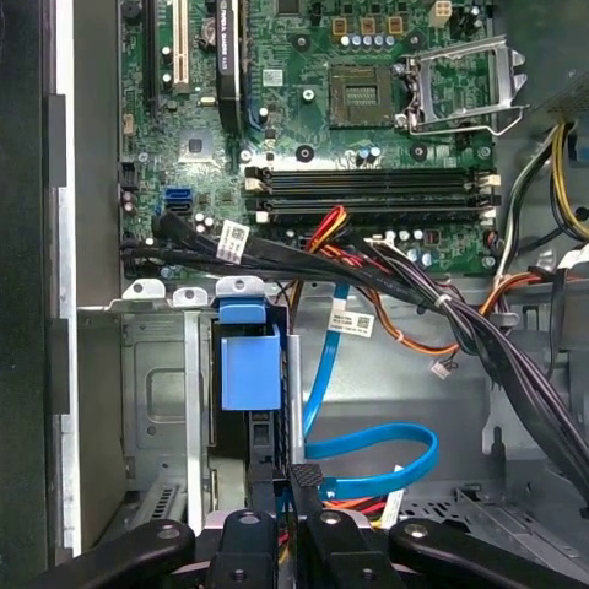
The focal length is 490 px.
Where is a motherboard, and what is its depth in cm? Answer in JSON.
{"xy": [351, 109], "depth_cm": 31.8}
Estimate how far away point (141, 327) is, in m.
0.325
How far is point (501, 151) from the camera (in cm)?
32.8
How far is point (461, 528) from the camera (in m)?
0.280
